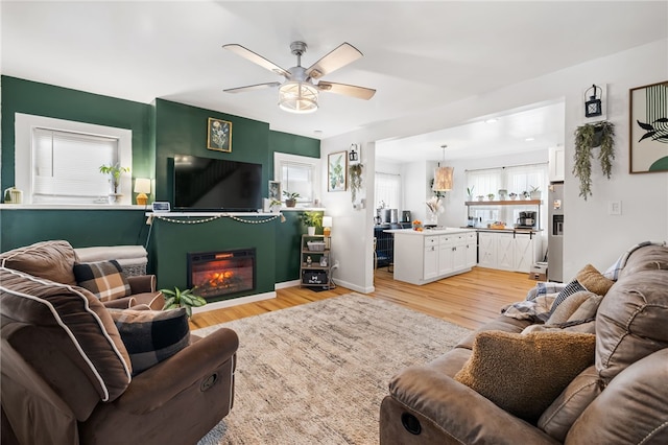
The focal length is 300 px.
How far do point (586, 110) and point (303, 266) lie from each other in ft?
13.3

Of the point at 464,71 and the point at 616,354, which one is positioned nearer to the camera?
the point at 616,354

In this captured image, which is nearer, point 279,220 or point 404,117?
point 404,117

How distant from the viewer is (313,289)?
4.98 meters

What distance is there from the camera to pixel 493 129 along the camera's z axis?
16.5ft

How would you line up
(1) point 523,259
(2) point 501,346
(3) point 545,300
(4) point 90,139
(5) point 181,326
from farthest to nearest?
1. (1) point 523,259
2. (4) point 90,139
3. (3) point 545,300
4. (5) point 181,326
5. (2) point 501,346

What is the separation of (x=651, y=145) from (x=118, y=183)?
522 cm

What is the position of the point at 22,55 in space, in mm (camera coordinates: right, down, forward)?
(-2700, -1443, 2615)

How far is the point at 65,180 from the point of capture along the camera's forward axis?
11.1 feet

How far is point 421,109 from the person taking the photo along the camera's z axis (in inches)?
152

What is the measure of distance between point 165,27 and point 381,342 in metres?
3.17

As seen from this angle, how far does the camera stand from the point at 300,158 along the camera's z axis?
5.33 metres

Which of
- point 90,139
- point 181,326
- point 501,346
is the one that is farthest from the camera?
point 90,139

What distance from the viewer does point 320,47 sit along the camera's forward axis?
7.90 ft

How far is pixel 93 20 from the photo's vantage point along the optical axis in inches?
83.7

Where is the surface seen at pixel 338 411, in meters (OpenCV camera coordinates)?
(0.03, 1.20, 1.93)

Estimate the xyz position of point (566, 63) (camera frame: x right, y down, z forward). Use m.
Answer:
(2.05, -1.41, 2.67)

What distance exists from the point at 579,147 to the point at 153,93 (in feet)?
14.3

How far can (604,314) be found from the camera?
94 centimetres

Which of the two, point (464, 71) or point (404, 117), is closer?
point (464, 71)

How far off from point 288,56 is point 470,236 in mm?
5348

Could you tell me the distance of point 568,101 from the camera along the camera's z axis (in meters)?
2.78

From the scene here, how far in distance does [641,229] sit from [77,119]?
5.56m
